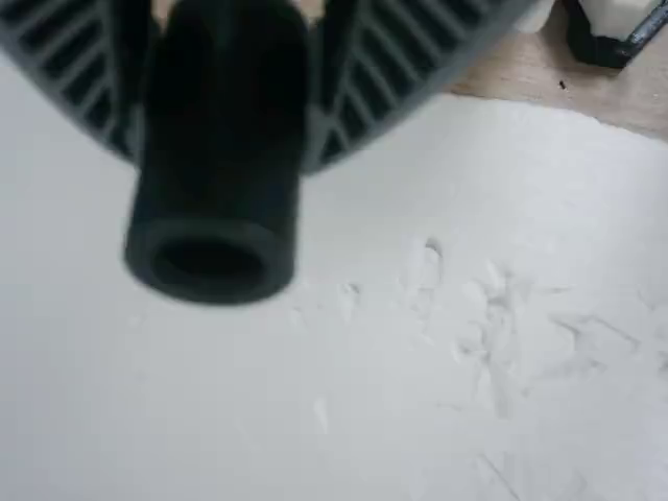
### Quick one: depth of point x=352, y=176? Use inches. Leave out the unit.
8

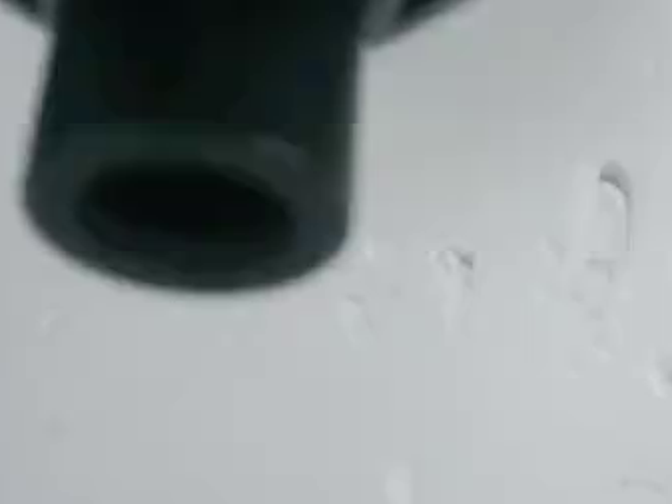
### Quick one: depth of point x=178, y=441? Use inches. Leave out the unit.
10

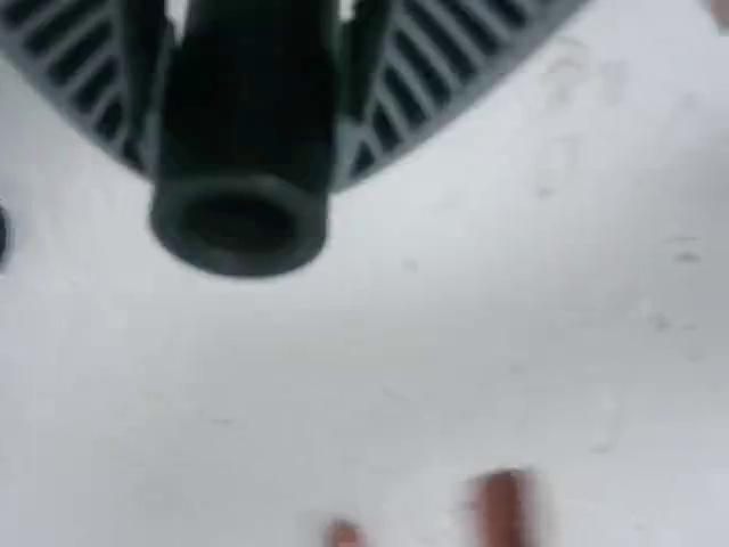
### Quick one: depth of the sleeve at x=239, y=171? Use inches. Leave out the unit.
3

